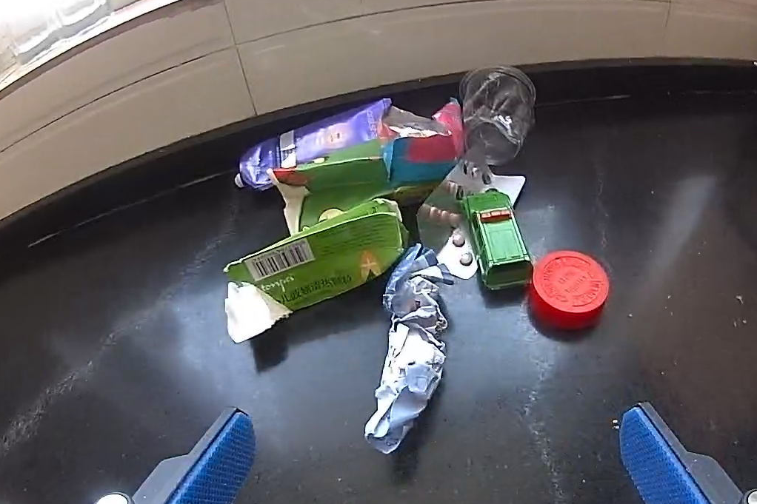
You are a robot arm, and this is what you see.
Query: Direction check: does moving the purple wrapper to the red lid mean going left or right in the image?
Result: right
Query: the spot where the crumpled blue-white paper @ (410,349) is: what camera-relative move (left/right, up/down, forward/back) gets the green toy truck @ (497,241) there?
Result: left by 0.052 metres, down by 0.061 metres and back by 0.048 metres
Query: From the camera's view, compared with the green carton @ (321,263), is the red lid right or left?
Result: right
